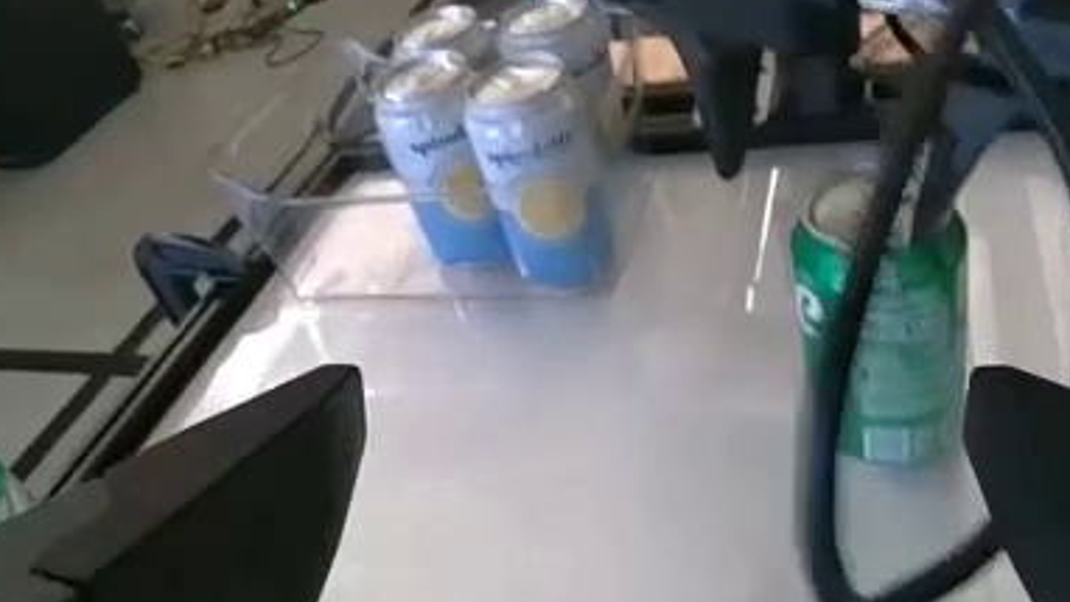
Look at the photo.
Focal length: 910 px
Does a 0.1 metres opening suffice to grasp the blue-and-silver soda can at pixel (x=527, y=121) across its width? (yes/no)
yes
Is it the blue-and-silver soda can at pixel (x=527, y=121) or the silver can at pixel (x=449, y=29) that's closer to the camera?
the blue-and-silver soda can
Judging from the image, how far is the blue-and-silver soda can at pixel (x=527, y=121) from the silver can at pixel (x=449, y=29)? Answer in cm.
13.3 centimetres
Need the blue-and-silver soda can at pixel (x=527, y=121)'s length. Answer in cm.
13.3 centimetres
